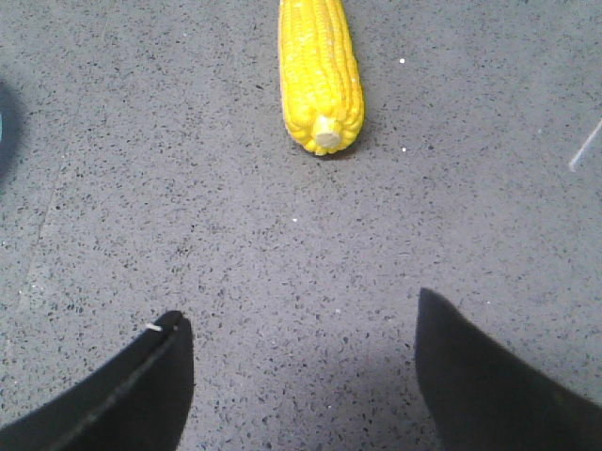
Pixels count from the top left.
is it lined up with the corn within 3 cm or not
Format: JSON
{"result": false}
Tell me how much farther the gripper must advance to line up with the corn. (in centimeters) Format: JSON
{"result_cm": 17.8}
